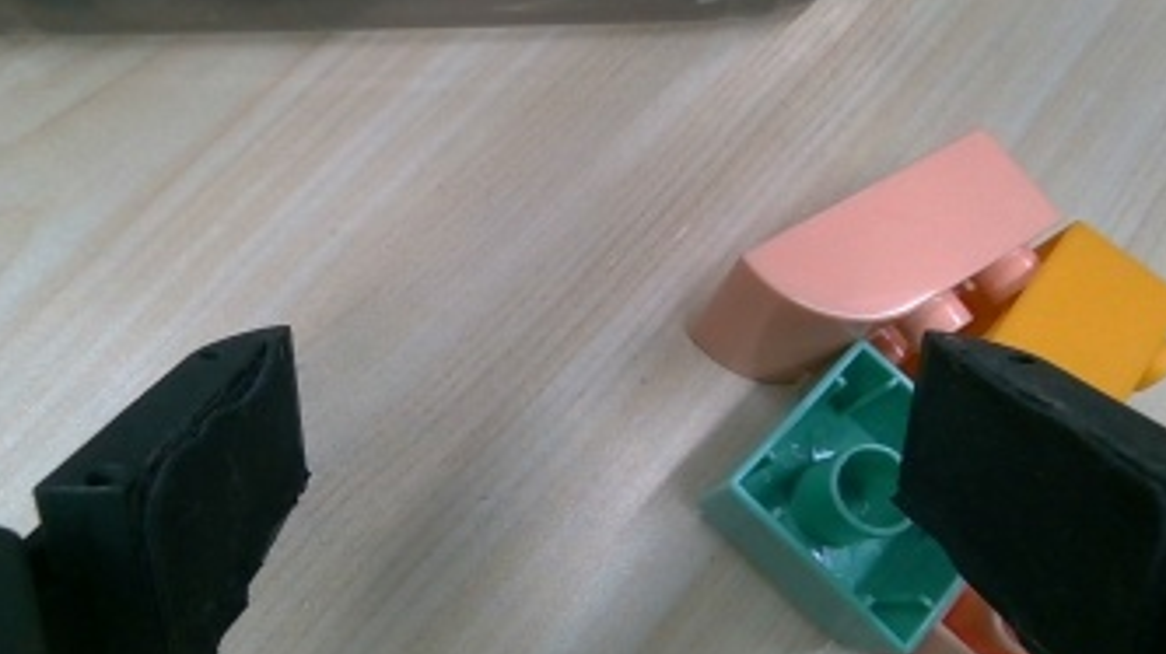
To check whether a tray fits between them, you run a ruler from the orange brick at pixel [1090, 306] toward the pink rounded brick at pixel [887, 253]. Which way in the picture does it point, right or left?
left
In 'from the camera, the pink rounded brick at pixel [887, 253] is on the ___ of the orange brick at pixel [1090, 306]', which option is correct, left or right?
left
In standard image coordinates, where y grows downward, which of the pink rounded brick at pixel [887, 253] or the green brick at pixel [828, 515] has the smaller y value?
the pink rounded brick
